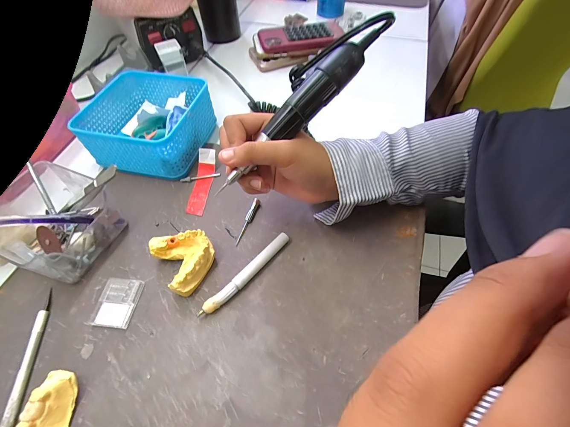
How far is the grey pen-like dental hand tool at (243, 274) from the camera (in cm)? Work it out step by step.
Edge pixels: (199, 316), (287, 236)
Actual span across the view ≈ 11.8 cm
Span in the image = √((287 − 199)² + (316 − 236)²) = 119 px
Focal length ≈ 280 px
Depth = focal length × actual span ÷ span in the image = 280 × 11.8 ÷ 119 = 27.8 cm
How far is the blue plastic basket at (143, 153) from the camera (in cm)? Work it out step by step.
Edge pixels: (67, 126), (216, 126)
Actual span across the view ≈ 19.6 cm
Span in the image = 216 − 67 = 149 px
Depth = focal length × actual span ÷ span in the image = 280 × 19.6 ÷ 149 = 36.8 cm
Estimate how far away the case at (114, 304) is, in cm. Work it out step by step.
Edge pixels: (127, 279), (107, 327)
Actual span across the view ≈ 5.0 cm
Span in the image = √((127 − 107)² + (327 − 279)²) = 52 px
Depth = focal length × actual span ÷ span in the image = 280 × 5.0 ÷ 52 = 26.9 cm
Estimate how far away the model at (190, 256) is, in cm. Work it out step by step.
Edge pixels: (155, 237), (187, 296)
Actual span across the view ≈ 6.8 cm
Span in the image = √((187 − 155)² + (296 − 237)²) = 67 px
Depth = focal length × actual span ÷ span in the image = 280 × 6.8 ÷ 67 = 28.4 cm
